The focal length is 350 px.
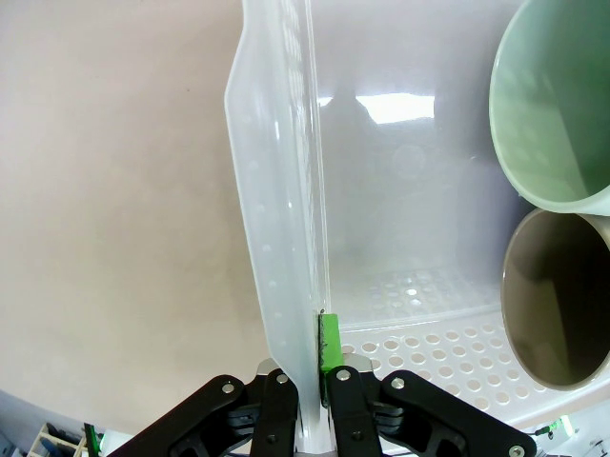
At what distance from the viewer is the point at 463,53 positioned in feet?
0.430

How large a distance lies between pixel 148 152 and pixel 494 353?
215 mm

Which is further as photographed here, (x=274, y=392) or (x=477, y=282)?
(x=477, y=282)

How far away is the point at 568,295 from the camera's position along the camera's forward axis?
0.533 ft

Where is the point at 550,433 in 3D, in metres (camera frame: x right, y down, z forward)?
(0.488, 0.399, 0.473)

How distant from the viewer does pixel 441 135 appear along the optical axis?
0.491 feet

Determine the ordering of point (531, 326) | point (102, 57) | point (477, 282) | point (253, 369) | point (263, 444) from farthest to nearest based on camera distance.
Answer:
point (253, 369) > point (477, 282) > point (531, 326) > point (102, 57) > point (263, 444)

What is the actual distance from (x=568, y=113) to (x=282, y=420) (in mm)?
195

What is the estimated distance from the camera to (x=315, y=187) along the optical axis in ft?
0.529

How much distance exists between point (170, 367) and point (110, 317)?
0.190 ft

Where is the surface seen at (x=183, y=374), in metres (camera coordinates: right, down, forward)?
(-0.090, 0.105, 0.231)

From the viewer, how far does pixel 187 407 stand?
0.086m

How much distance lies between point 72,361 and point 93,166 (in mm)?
188

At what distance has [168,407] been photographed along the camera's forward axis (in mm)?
255

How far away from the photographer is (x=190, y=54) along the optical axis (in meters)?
0.136

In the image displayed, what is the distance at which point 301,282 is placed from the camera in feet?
0.269

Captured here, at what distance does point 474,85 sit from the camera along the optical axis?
0.138 meters

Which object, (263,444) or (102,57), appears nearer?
(263,444)

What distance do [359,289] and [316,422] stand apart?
0.339ft

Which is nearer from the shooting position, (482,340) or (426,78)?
(426,78)

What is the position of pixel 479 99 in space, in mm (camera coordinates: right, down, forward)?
(83, -63, 140)

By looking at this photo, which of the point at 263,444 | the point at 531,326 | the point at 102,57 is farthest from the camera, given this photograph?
the point at 531,326

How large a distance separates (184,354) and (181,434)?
0.155 meters
